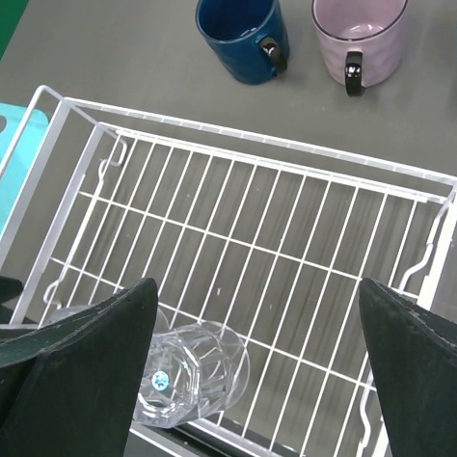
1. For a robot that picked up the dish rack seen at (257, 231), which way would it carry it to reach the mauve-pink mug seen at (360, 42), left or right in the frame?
right
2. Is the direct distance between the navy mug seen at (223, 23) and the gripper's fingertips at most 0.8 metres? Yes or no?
yes
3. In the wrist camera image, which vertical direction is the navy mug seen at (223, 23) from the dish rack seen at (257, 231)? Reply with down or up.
up
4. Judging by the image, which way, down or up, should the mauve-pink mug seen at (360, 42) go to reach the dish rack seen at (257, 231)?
down
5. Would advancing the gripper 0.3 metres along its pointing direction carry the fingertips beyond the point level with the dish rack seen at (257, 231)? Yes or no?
yes
